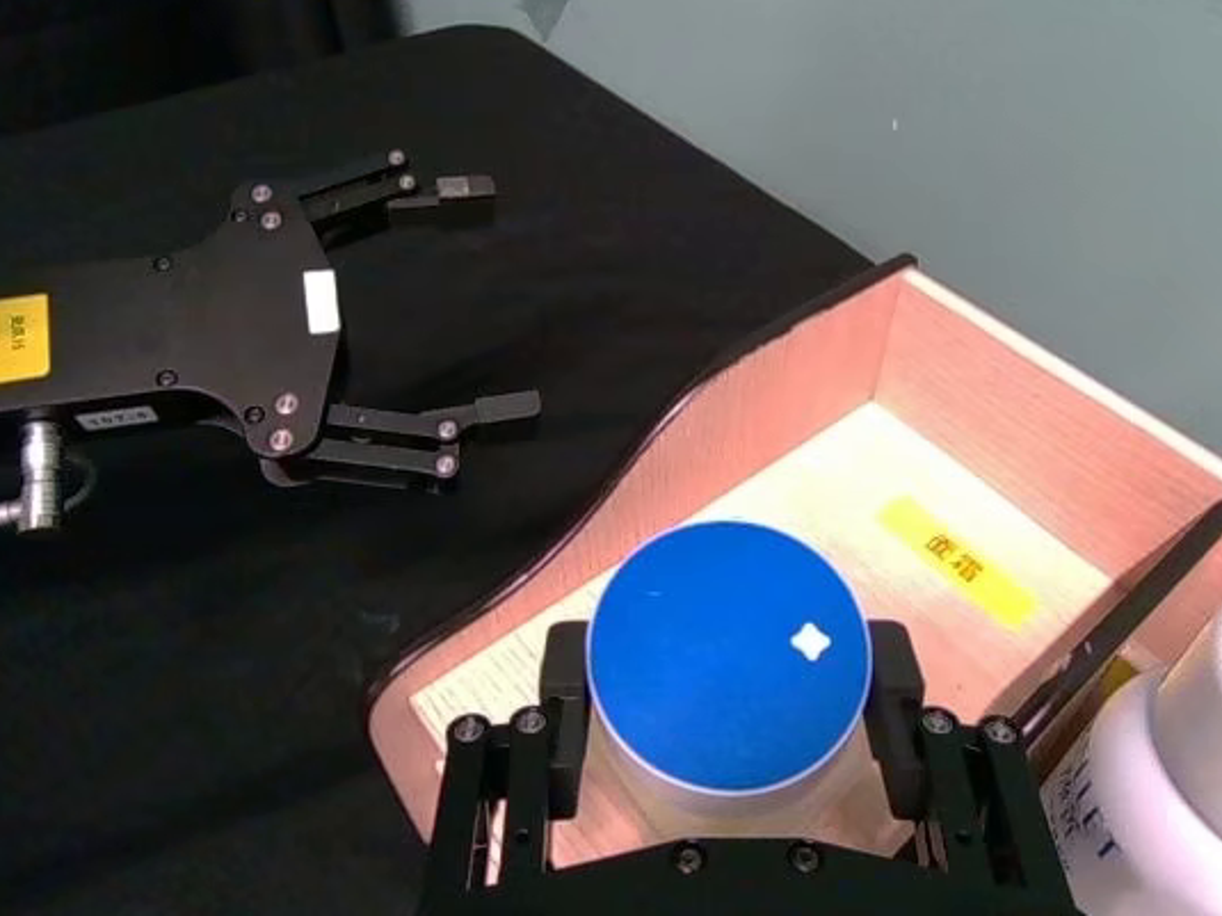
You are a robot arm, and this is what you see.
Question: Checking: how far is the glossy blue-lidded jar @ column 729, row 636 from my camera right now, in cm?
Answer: Estimated at 14.8 cm.

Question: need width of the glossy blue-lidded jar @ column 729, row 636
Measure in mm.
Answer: I'd estimate 46 mm.

